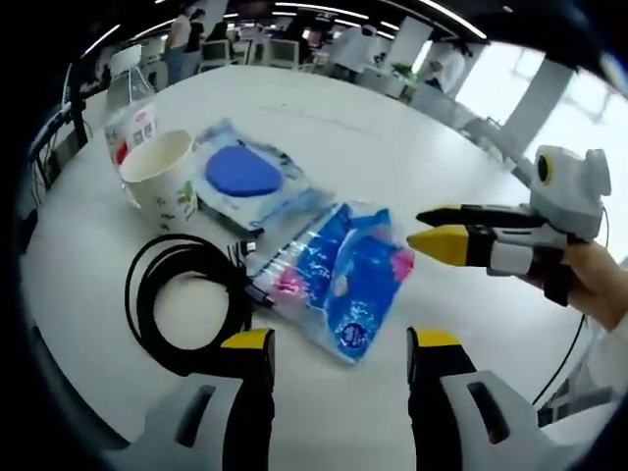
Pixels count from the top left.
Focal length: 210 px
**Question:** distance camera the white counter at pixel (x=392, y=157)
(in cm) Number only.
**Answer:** 36.4

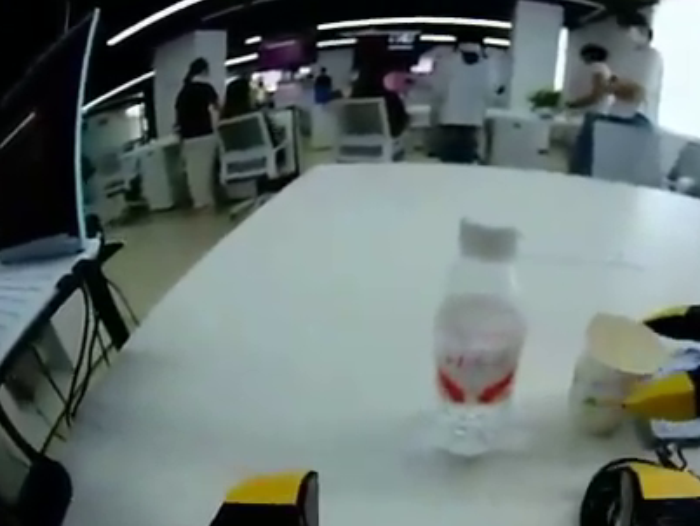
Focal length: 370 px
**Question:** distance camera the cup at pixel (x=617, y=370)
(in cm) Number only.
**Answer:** 19.3

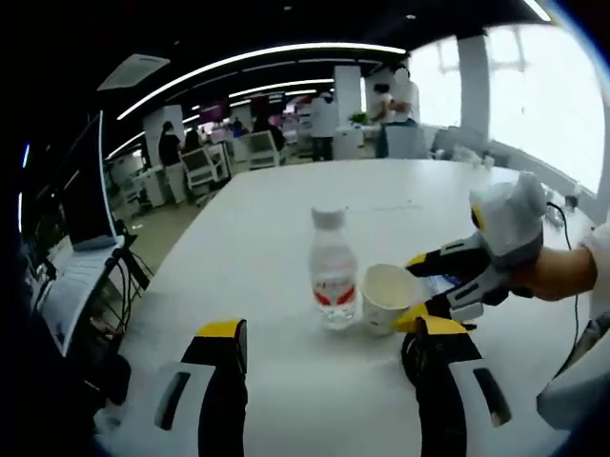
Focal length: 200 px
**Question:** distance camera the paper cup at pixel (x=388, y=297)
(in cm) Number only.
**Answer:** 25.2

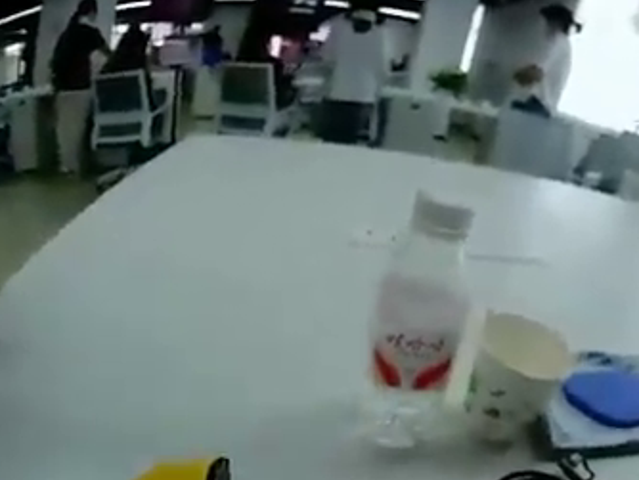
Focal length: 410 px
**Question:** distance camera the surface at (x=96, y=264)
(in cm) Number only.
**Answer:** 45.5

